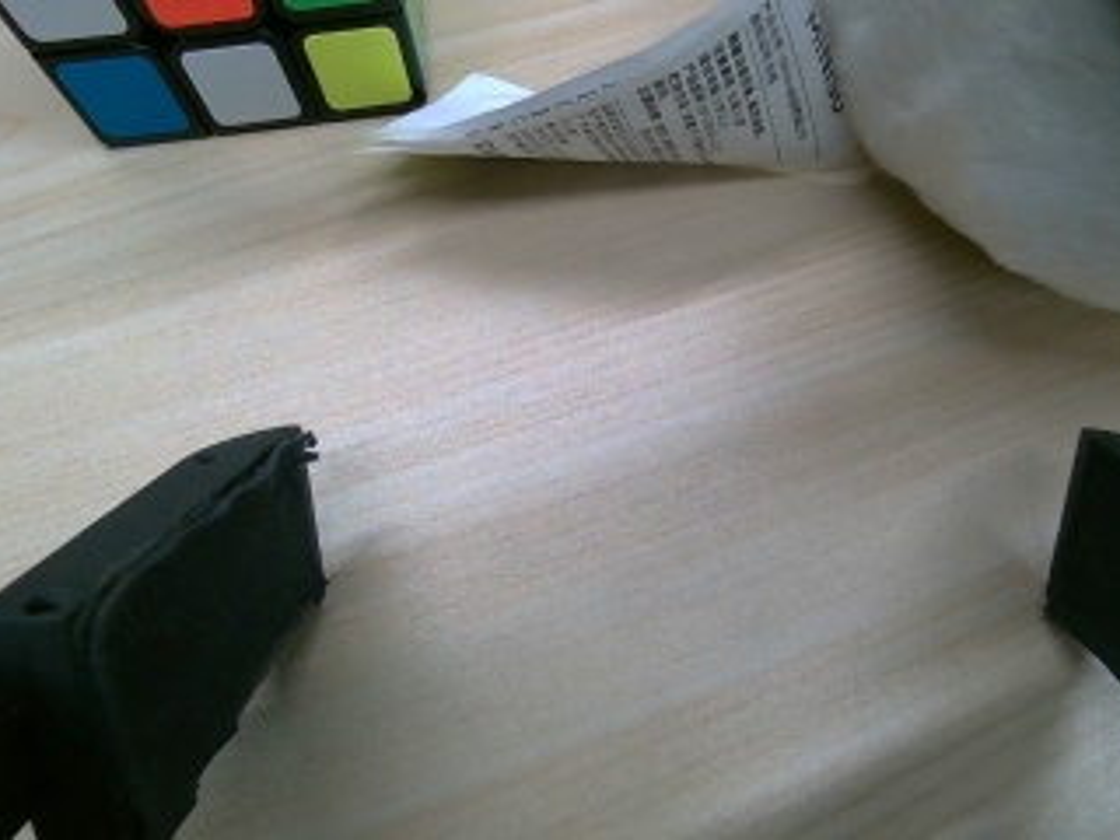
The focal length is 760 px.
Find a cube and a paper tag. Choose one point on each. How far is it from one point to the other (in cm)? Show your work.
Cube: at (169, 68), depth ≈ 11.8 cm
Paper tag: at (726, 96), depth ≈ 10.8 cm
Gap in the image plane ≈ 8.6 cm
Depth gap = 11.8 - 10.8 = 1.0 cm
Distance = √(gap in the image plane² + depth gap²) = √(8.6² + 1.0²) = 8.7 cm
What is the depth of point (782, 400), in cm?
10.9
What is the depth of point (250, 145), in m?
0.13
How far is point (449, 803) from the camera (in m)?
0.09
